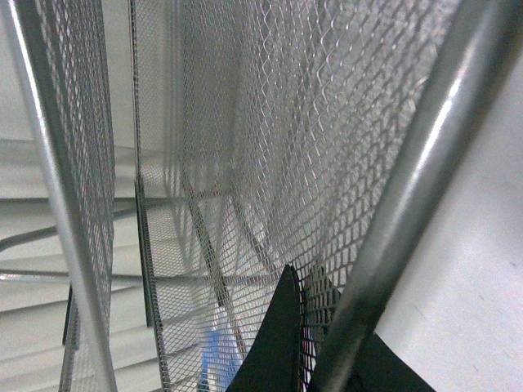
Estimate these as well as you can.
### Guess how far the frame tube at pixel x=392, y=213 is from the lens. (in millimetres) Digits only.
78

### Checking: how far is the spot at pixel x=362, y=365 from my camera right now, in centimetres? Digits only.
6.2

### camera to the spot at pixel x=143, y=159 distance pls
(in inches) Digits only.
16.3

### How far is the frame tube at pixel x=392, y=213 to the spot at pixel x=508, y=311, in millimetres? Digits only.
91

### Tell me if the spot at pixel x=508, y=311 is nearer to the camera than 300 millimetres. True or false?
True

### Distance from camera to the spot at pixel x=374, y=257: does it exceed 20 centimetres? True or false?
False

